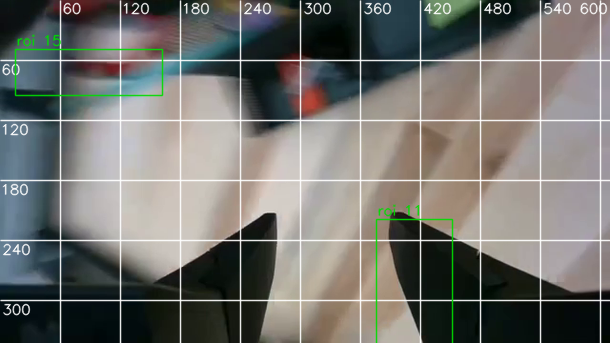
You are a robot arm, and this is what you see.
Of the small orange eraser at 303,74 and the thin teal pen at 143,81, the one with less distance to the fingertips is the small orange eraser.
